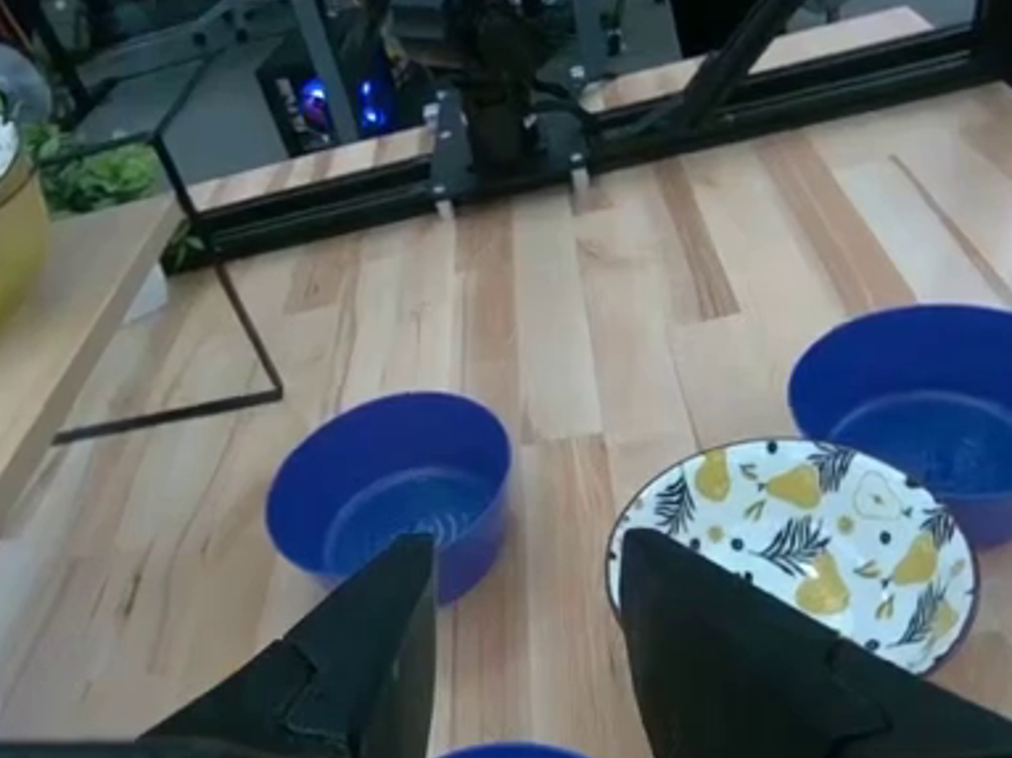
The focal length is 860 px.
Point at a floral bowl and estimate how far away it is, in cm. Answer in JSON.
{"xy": [794, 548], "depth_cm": 34.9}
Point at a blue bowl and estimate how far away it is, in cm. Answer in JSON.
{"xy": [389, 492], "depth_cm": 46.1}
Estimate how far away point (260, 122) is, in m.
3.146
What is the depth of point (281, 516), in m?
0.413
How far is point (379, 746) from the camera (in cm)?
6.7
